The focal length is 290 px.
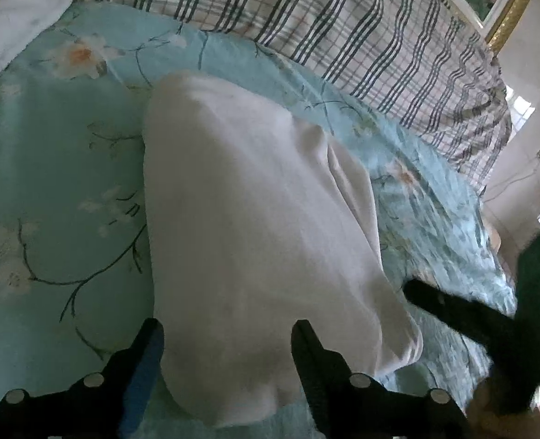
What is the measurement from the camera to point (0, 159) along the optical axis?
14.7 cm

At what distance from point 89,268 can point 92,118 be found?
165 mm

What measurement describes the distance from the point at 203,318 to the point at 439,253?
1.456 feet

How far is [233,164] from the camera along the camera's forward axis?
178mm

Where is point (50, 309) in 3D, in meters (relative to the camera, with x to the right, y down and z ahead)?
(-0.125, 0.050, 0.122)

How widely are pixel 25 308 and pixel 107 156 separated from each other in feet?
0.483

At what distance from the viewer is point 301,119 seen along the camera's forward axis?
333mm

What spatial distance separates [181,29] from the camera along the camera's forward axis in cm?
39.7

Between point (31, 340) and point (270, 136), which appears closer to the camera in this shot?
point (31, 340)

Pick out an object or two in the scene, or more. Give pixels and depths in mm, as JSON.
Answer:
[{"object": "plaid pillow", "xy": [326, 18], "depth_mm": 436}, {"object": "folded white garment", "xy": [256, 236], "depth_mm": 158}, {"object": "floral bedsheet", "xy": [1, 199], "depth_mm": 134}]

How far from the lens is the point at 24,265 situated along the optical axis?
126mm

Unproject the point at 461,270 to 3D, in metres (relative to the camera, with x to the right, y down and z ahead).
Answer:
(0.363, 0.081, 0.440)

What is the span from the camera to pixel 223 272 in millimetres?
138

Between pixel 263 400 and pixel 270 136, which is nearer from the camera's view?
pixel 263 400

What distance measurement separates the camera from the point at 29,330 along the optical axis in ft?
0.351

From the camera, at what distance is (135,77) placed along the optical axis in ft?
0.974

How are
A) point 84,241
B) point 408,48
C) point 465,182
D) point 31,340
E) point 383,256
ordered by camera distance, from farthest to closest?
1. point 465,182
2. point 408,48
3. point 383,256
4. point 84,241
5. point 31,340

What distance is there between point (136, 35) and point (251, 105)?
0.269 m
